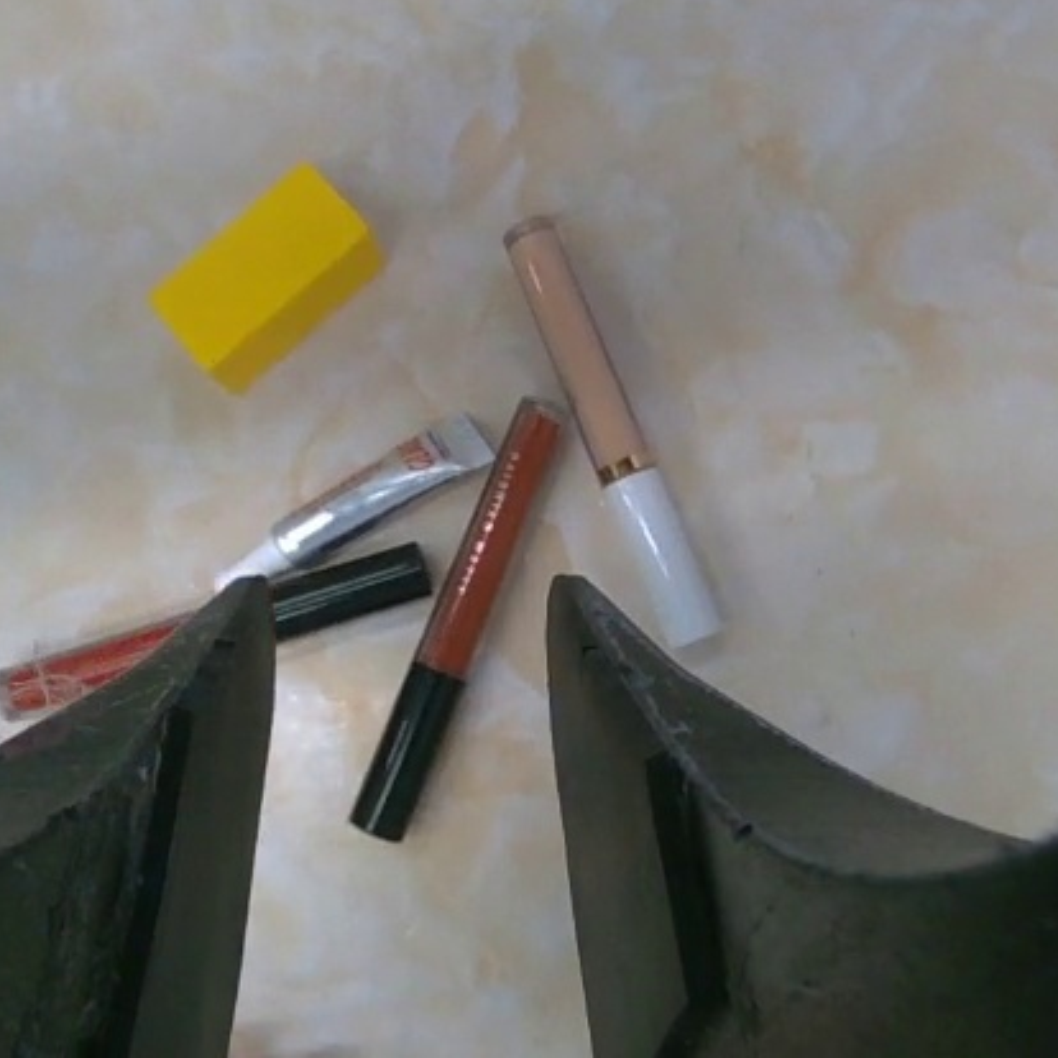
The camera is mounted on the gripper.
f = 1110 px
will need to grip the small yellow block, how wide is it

3.0 centimeters

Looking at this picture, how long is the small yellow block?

4.9 centimeters

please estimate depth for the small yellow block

25.2 centimeters

